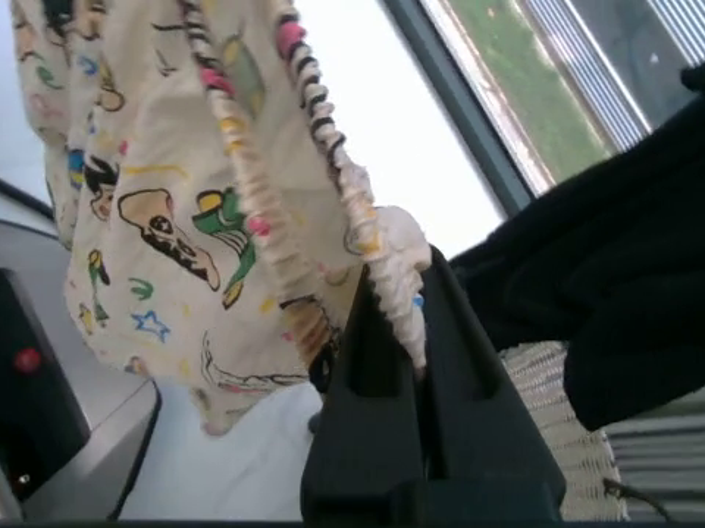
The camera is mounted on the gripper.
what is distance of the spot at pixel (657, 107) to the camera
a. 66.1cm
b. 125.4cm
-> b. 125.4cm
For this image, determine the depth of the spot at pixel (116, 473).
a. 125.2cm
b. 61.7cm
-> b. 61.7cm
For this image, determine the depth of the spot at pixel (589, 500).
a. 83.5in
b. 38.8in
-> b. 38.8in
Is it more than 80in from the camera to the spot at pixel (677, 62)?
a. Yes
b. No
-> b. No
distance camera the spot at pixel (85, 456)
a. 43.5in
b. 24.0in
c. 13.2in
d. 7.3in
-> b. 24.0in
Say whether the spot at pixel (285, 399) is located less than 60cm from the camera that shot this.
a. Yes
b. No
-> b. No
